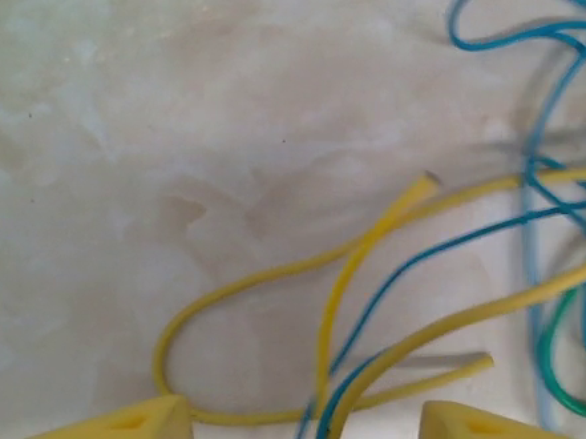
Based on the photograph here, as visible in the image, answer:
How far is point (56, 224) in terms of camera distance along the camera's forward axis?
0.150m

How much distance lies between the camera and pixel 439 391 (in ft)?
0.446

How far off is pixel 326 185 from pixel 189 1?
66 millimetres

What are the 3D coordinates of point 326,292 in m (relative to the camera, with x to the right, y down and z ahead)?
(0.009, 0.020, 0.141)

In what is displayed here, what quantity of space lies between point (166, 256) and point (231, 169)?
0.099 ft

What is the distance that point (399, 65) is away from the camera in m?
0.143

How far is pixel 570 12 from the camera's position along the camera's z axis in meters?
0.139

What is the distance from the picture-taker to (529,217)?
0.449ft

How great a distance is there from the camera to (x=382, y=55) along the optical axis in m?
0.144

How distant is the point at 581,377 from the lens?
0.133 m

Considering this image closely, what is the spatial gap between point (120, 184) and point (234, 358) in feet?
0.191

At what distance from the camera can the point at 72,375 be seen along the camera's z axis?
0.146m

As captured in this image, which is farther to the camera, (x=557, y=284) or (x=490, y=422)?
(x=557, y=284)

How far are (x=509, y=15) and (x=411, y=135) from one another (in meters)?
0.042

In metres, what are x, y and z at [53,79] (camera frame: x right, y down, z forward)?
(-0.069, -0.041, 0.153)

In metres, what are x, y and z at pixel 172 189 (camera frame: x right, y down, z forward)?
(-0.034, -0.008, 0.147)

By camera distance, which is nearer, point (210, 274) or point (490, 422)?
point (490, 422)

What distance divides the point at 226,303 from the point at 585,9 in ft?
0.410

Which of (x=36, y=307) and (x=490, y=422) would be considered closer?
(x=490, y=422)

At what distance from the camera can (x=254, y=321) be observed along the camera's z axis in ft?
0.467

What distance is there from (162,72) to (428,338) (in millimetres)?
104
